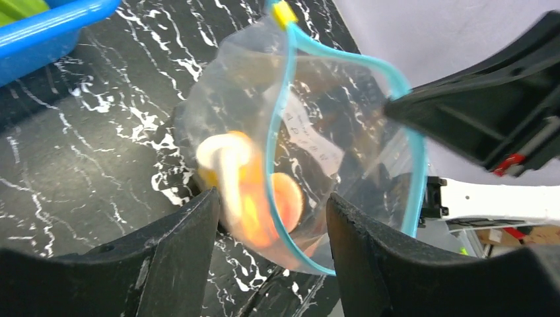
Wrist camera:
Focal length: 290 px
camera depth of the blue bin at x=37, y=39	8.1 in.
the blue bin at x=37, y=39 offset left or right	Left by 6.8 in.
